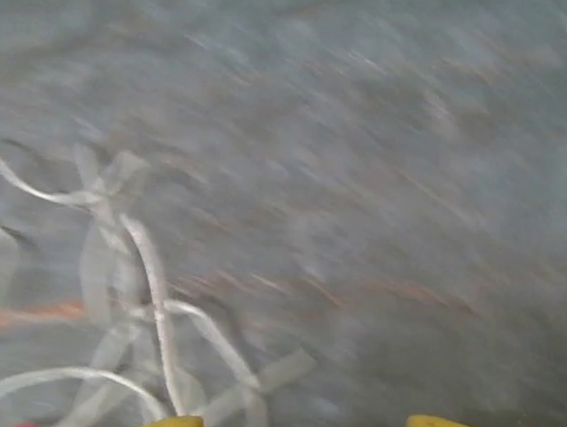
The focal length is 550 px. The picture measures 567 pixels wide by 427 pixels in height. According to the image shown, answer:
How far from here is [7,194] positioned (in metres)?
0.20

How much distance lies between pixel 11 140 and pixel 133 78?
2.25 inches

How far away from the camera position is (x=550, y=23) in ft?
0.40

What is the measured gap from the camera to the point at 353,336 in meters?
0.12

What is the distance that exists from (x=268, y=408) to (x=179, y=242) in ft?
0.17

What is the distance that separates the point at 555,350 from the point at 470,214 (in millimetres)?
33

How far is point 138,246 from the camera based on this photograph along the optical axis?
0.16m

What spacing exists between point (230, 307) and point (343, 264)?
0.03 metres

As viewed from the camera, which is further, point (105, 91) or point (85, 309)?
point (105, 91)

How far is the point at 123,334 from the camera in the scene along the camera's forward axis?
0.15 m

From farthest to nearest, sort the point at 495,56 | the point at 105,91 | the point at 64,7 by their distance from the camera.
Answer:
the point at 64,7 > the point at 105,91 > the point at 495,56

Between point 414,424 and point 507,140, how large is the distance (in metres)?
0.07

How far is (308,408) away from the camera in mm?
122

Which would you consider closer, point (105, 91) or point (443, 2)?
point (443, 2)

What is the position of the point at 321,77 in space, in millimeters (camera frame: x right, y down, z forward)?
(10, -36, 147)

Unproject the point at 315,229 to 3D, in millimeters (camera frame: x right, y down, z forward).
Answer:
(8, 4, 134)

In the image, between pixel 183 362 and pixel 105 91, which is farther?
pixel 105 91

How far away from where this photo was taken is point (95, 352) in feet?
0.51

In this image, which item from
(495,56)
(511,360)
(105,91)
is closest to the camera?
(511,360)

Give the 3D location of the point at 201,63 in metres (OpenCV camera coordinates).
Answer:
(-0.025, -0.046, 0.169)

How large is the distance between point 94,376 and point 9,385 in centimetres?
3.5

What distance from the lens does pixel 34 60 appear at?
21.1 cm

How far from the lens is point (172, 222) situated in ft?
0.51
